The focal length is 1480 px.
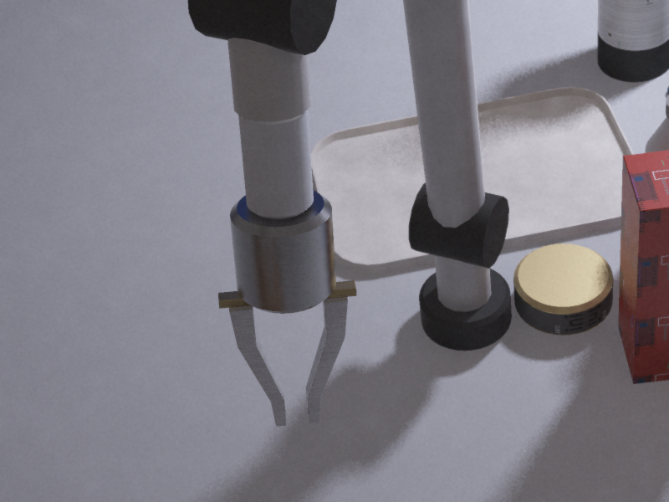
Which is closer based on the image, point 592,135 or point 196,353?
point 196,353

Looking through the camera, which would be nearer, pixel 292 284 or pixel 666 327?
pixel 292 284

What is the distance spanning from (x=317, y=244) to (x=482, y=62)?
71.0 centimetres

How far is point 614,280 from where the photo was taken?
1.310 metres

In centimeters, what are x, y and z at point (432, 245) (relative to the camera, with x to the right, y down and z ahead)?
(8.0, -0.4, 120.3)

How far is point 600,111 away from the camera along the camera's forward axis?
1476mm

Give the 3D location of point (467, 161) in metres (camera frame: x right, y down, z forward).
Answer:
(0.103, -0.069, 1.141)

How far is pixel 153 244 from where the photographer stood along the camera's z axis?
1414 mm

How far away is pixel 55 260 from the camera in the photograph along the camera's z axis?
4.637 feet

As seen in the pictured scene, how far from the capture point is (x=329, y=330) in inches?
37.43

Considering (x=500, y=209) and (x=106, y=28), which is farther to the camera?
(x=106, y=28)

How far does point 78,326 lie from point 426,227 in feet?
1.156

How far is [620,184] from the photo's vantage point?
4.577 ft

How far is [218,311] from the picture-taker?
133.9 cm

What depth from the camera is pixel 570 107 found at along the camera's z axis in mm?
1486

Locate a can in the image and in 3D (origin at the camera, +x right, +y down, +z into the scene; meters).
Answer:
(563,289), at (0.195, 0.032, 1.262)

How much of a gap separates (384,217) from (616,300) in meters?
0.239

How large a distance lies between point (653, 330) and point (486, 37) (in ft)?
1.691
